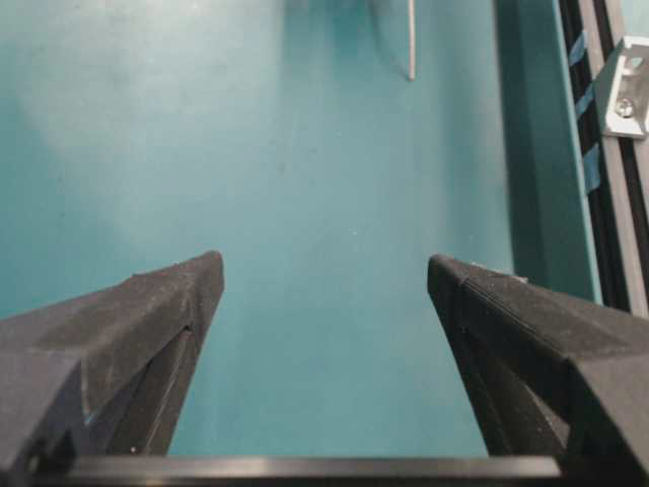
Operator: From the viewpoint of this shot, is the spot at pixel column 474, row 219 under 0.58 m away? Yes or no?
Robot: yes
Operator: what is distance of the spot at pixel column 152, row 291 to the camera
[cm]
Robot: 13.0 cm
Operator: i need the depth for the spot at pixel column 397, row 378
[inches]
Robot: 9.7 in
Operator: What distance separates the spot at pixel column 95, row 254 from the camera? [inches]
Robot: 10.4 in
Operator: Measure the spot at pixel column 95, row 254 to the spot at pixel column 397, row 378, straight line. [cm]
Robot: 13.1 cm
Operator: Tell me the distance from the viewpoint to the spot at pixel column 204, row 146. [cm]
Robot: 28.9 cm
